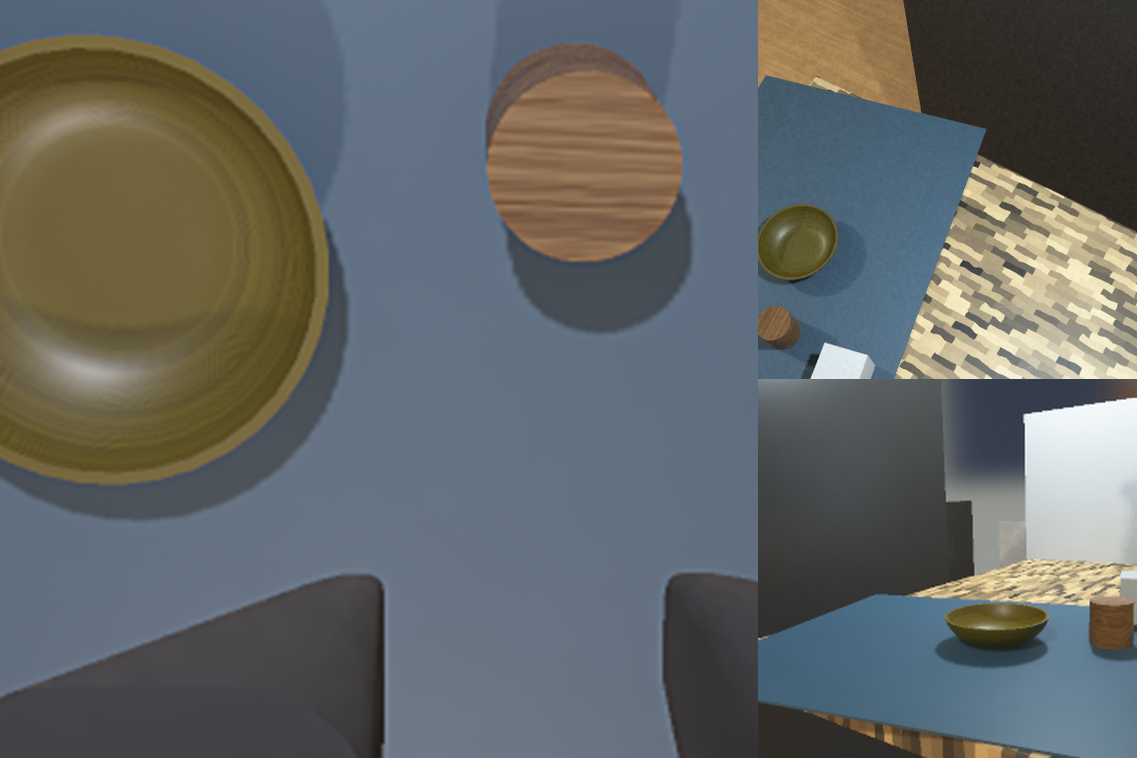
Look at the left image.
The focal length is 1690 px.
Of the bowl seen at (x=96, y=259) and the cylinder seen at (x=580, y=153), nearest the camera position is the cylinder.
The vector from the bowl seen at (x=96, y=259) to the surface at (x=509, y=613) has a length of 142 millimetres.
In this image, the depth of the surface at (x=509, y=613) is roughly 452 millimetres.
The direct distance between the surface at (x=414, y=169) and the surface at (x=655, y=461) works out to 98 millimetres.
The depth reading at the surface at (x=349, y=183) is 416 millimetres.
